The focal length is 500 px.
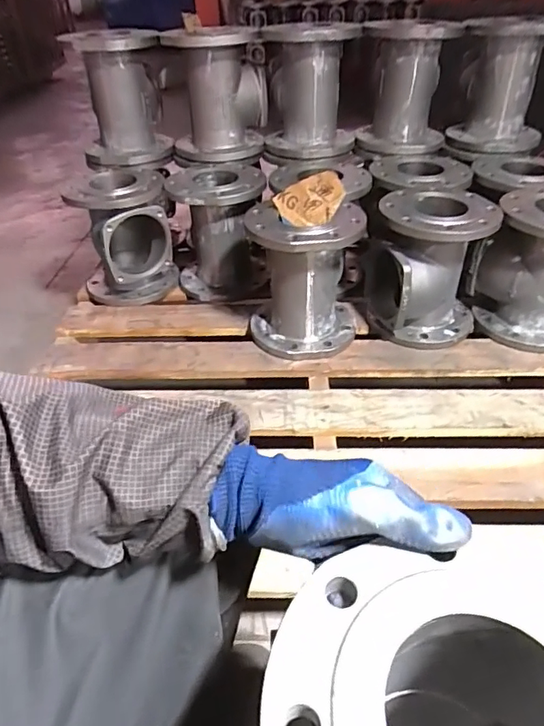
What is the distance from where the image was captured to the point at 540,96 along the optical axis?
2083mm

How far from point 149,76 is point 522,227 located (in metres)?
0.828

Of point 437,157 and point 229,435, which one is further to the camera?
point 437,157

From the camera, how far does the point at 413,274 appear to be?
901mm

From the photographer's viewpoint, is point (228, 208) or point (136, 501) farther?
point (228, 208)

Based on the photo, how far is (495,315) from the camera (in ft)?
3.239

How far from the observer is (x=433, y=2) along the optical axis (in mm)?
2158

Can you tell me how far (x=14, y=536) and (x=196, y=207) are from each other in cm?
80.4

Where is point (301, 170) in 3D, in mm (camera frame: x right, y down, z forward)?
(63, -409, 1060)

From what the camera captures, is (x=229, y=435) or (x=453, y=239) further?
(x=453, y=239)

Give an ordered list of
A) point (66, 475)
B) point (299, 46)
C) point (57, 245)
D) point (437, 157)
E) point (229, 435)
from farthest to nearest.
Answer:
point (57, 245) > point (437, 157) > point (299, 46) > point (229, 435) > point (66, 475)

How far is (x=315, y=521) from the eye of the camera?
293 millimetres

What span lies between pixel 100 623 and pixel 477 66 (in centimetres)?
124.6

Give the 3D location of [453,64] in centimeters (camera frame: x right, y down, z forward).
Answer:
(40.8, -67.3, 112.4)

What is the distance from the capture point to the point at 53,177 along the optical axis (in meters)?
2.120

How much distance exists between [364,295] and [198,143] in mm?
541

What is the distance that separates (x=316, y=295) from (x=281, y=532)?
65.8 cm

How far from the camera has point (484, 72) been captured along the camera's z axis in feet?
3.429

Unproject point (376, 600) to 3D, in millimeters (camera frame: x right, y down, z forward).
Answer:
(58, 132, 277)

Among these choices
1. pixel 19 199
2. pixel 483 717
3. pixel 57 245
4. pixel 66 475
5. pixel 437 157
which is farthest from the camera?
pixel 19 199

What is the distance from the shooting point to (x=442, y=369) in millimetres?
923

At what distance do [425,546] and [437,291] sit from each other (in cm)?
72.3

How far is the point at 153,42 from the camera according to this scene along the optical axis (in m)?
1.003
